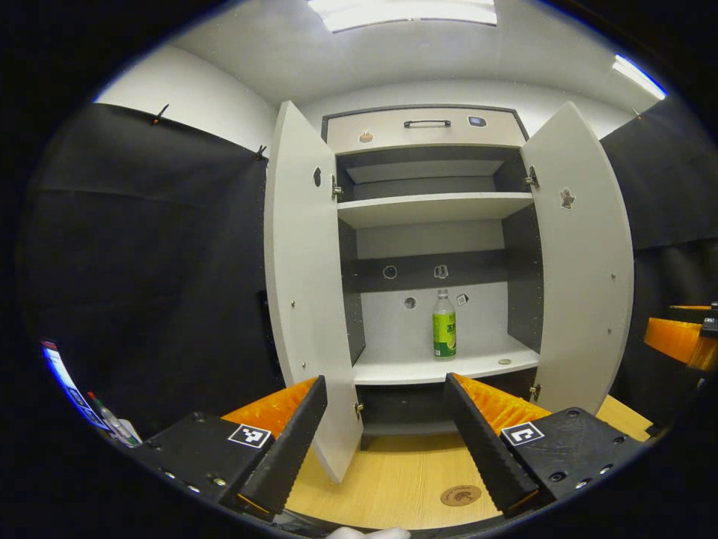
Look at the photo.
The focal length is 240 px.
The 3D distance between the green label located at (x=443, y=326) and the point at (x=341, y=427) comes to 38.4 cm.
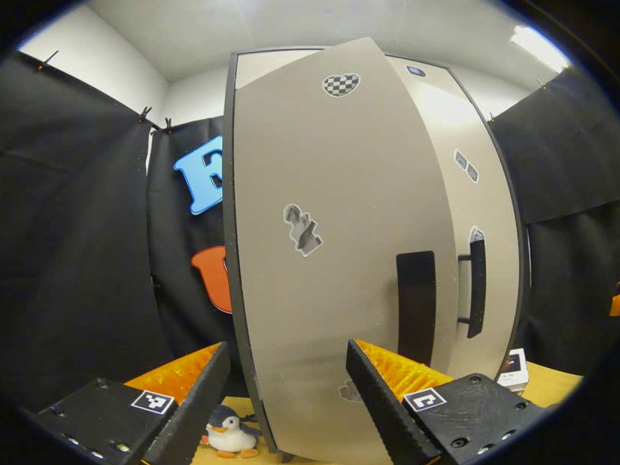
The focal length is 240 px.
The 3D distance between the point at (x=257, y=343) and the point at (x=150, y=314) comes to 80.2 cm.
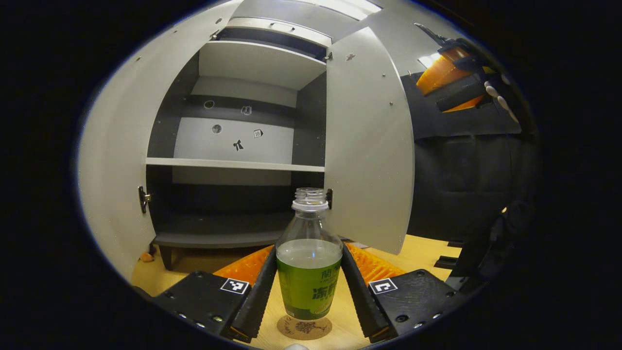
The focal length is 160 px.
The 3D distance between the point at (x=295, y=257) and the tabletop located at (x=417, y=250) comes to 61.5 cm.
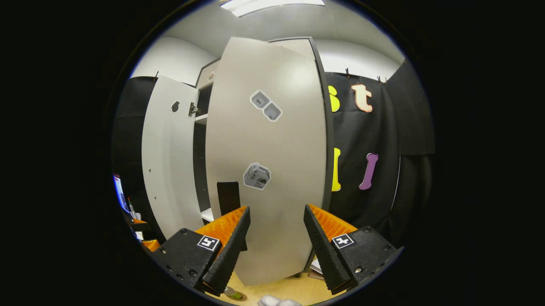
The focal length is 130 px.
The 3D distance between the point at (x=177, y=145) and the point at (x=175, y=137) comes to 4.3 cm.
